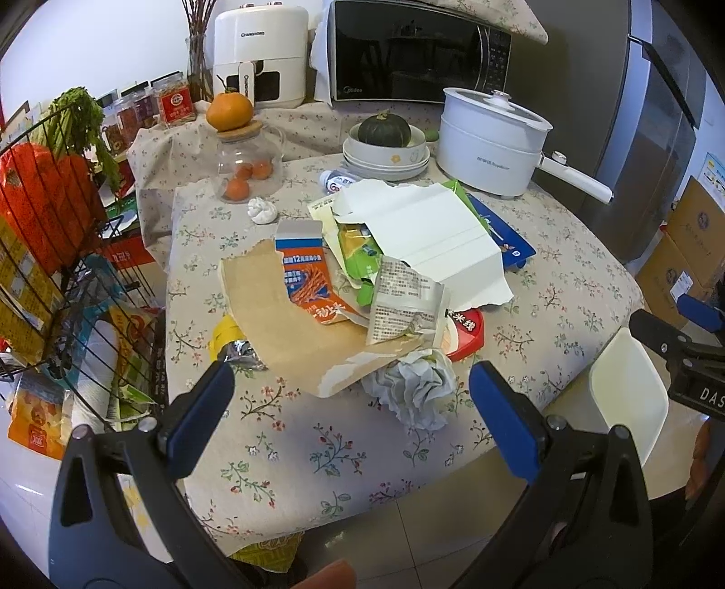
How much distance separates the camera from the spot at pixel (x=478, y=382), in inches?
Somewhere near 3.9 inches.
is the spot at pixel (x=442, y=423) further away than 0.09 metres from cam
yes
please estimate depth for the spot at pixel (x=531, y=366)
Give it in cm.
Estimated at 24.4 centimetres.
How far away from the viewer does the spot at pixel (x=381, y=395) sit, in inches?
Roughly 8.5 inches.
